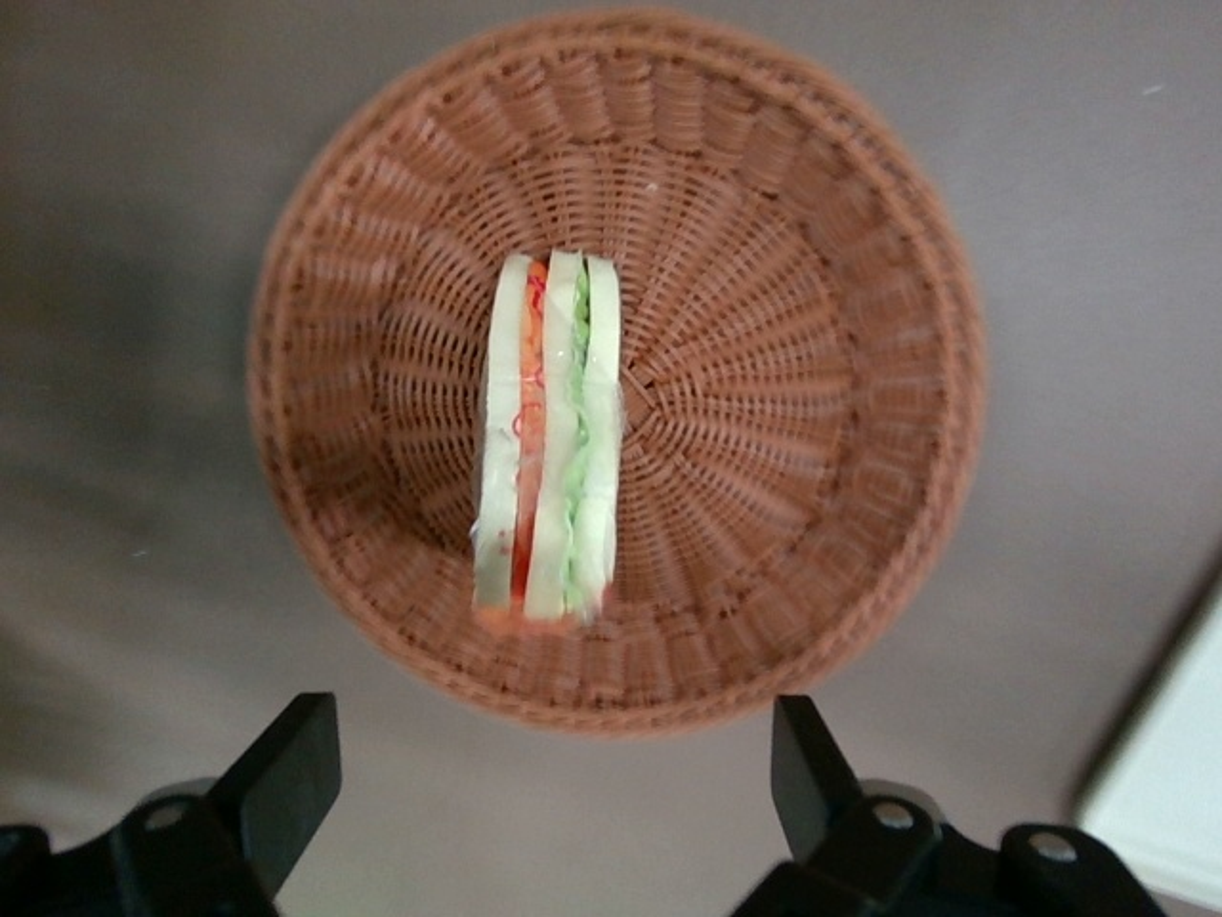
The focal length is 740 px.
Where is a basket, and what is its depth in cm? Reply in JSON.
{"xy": [860, 230], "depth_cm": 29.0}
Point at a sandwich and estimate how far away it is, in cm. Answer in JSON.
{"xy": [550, 440], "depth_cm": 26.0}
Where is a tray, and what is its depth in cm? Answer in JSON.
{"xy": [1169, 767], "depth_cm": 38.8}
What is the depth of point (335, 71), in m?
0.318
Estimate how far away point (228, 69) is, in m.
0.319
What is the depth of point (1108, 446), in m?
0.348
